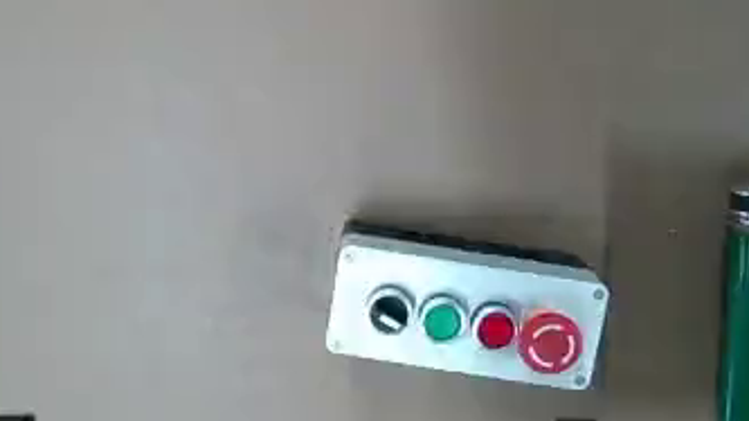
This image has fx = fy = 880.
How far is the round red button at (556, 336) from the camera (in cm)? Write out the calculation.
Real size ≈ 3.8 cm
Edges: (528, 364), (573, 320)
Size in pixels = √((573 − 528)² + (364 − 320)²) = 63 px
Distance = focal length × real size / size in pixels = 880 × 3.8 / 63 = 53.1 cm
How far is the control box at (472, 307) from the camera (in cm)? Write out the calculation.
Real size ≈ 16.9 cm
Edges: (335, 288), (602, 326)
Size in pixels = √((602 − 335)² + (326 − 288)²) = 270 px
Distance = focal length × real size / size in pixels = 880 × 16.9 / 270 = 55.1 cm
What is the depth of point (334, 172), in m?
0.60
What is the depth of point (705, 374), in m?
0.62
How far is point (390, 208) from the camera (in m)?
0.61
